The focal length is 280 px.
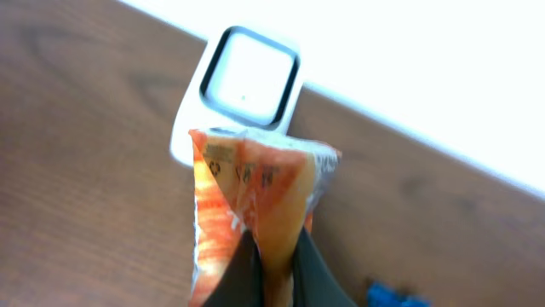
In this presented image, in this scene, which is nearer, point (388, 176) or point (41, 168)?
point (41, 168)

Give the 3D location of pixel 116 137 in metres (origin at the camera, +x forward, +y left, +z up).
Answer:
(0.254, 0.142, 0.014)

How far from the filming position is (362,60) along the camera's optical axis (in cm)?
31.9

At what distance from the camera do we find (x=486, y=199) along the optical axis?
0.383 meters

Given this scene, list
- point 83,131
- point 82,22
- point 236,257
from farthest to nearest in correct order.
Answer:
point 82,22, point 83,131, point 236,257

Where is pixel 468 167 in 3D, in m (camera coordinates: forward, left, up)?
(0.403, -0.293, -0.022)

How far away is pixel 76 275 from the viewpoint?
196 millimetres

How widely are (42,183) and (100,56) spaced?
14.6 cm

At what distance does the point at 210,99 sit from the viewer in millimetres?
225

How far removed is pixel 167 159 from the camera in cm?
26.0

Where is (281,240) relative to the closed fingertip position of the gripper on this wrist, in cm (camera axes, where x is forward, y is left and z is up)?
(-1.3, -0.4, 0.9)

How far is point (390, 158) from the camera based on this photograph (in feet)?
1.180

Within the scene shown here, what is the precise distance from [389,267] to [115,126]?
0.305m

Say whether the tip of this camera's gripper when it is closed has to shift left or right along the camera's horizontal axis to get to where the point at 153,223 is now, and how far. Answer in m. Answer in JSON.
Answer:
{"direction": "left", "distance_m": 0.097}

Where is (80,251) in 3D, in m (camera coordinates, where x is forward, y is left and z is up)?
(0.204, 0.142, -0.074)

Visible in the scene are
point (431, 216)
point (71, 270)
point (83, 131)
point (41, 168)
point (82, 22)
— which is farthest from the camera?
point (431, 216)

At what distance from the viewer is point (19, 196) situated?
208mm

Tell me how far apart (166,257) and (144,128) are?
124 millimetres

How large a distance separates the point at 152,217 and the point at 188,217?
2.9cm

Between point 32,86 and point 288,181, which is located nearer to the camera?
point 288,181

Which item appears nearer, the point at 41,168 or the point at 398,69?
the point at 41,168

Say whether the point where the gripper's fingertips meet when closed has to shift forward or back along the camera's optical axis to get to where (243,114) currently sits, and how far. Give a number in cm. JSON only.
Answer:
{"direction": "forward", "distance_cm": 13.3}

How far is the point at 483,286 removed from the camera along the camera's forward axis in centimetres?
31.0

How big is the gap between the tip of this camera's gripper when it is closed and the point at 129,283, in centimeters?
16.4

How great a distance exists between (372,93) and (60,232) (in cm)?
35.2

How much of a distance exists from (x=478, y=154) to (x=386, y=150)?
0.473 feet

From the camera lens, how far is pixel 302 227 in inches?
3.57
